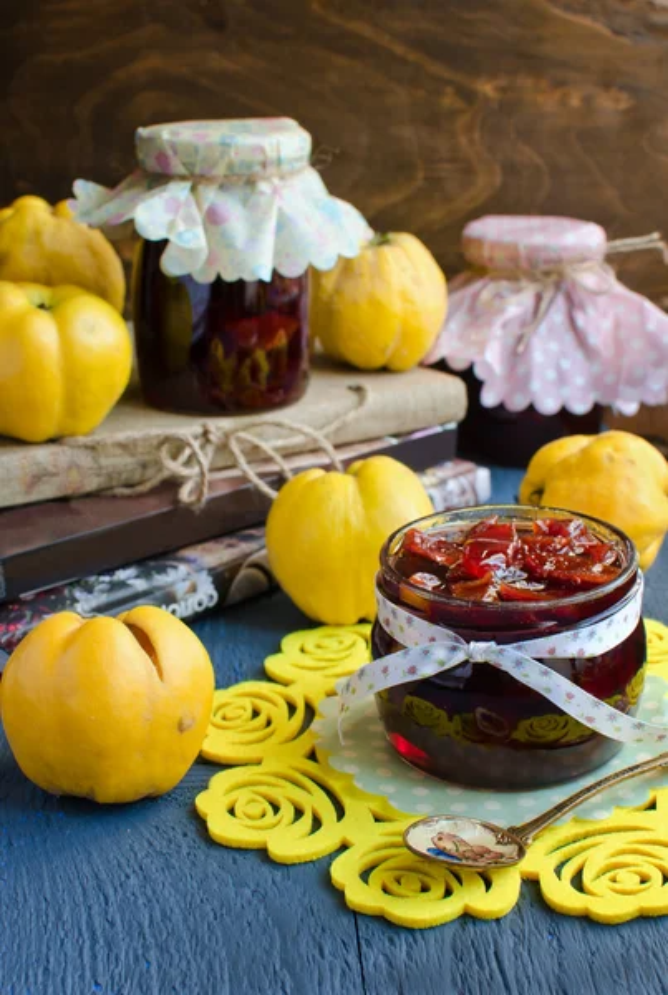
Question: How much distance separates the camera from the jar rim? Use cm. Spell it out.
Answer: Seventy-one centimetres.

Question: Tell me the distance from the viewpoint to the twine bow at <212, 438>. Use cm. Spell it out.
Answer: Eighty-one centimetres.

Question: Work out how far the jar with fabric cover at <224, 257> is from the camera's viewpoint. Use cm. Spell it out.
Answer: Seventy-eight centimetres.

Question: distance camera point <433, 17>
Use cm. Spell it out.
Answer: Ninety-five centimetres.

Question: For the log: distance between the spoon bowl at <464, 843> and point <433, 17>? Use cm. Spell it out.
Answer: Forty-seven centimetres.

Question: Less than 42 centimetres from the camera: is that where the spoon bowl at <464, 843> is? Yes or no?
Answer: No.

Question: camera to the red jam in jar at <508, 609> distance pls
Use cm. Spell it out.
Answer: Sixty-four centimetres.

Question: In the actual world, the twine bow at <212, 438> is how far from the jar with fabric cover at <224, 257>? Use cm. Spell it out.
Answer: Seven centimetres.

